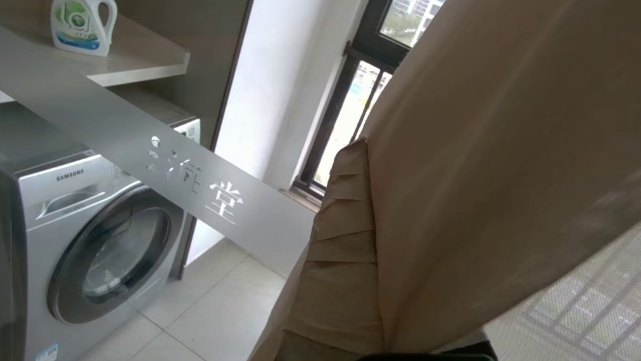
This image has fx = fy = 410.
<question>Along the viewing direction, how far away is the point at (x=331, y=85)?
A: 1.22 m B: 4.37 m C: 2.86 m D: 1.87 m</question>
<answer>D</answer>
<question>Along the viewing direction, how far away is the point at (x=171, y=44)?
A: 2.27 m B: 1.36 m C: 6.33 m D: 3.79 m</question>
<answer>B</answer>
<question>Along the viewing direction, how far away is the point at (x=372, y=18)?
A: 6.20 m B: 1.75 m C: 11.68 m D: 3.29 m</question>
<answer>B</answer>
<question>Along the viewing direction, how far away is the point at (x=90, y=317)?
A: 0.69 m B: 0.21 m C: 0.38 m D: 1.26 m</question>
<answer>D</answer>
<question>Along the viewing direction, how far away is the point at (x=247, y=103)?
A: 1.51 m B: 2.98 m C: 5.89 m D: 0.77 m</question>
<answer>A</answer>
<question>Along the viewing direction, how far away is the point at (x=303, y=151)?
A: 1.02 m B: 1.98 m</question>
<answer>B</answer>
